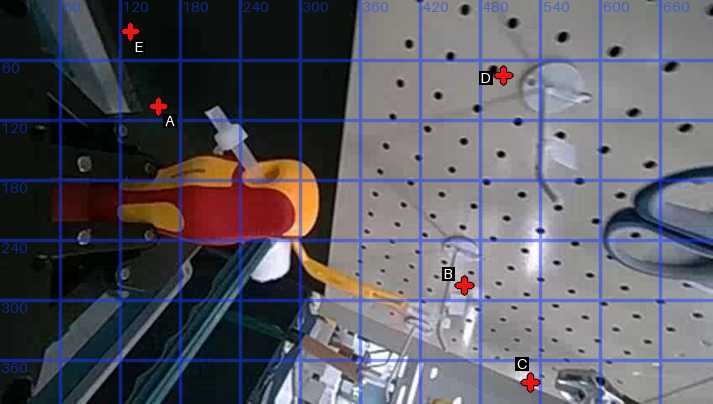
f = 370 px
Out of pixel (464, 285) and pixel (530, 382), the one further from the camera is pixel (530, 382).
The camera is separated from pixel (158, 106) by 40cm.
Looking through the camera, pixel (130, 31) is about 34cm away.
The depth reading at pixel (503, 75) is 23cm.
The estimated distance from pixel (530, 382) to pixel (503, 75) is 42cm.
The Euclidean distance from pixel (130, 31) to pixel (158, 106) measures 8cm.
